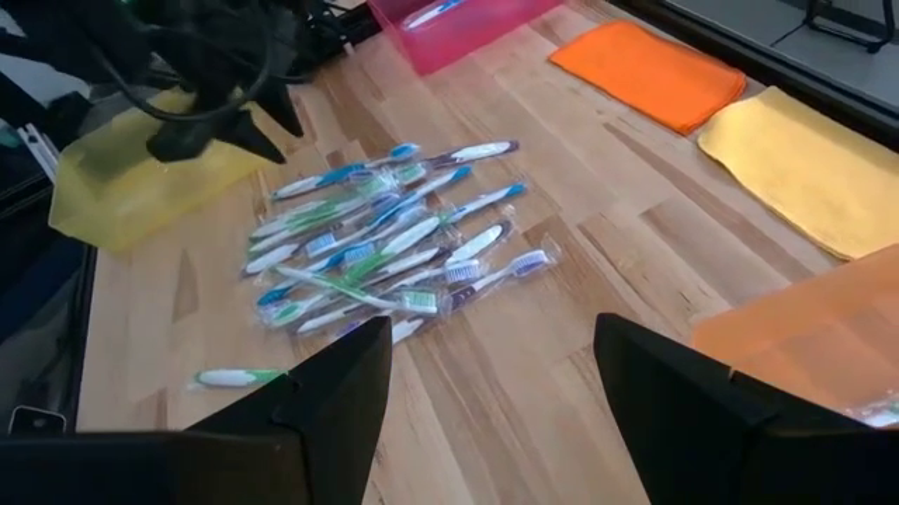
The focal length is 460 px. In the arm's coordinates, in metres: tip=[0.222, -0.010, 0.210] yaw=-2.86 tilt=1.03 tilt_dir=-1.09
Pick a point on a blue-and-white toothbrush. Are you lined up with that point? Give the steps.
Blue-and-white toothbrush: at (403, 152)
Going straight down, the gripper lands at: (590, 487)
Gap right in the image ≈ -0.145 m
Gap up in the image ≈ 0.345 m
Image right, in the arm's axes = (cos(yaw), sin(yaw)) = (cos(-2.86), sin(-2.86)) = (-0.961, -0.278)
Image up, in the arm's axes = (-sin(yaw), cos(yaw)) = (0.278, -0.961)
Move = gap right × image right + gap up × image up = -0.145 × (-0.961, -0.278) + 0.345 × (0.278, -0.961) = (0.235, -0.291) m
New position = tip + move = (0.222, -0.010) + (0.235, -0.291) = (0.457, -0.301) m
Length of the move = √(0.235² + (-0.291)²) = 0.374 m
Lined up (within 0.02 m)? 0.374 ≥ 0.02, so no
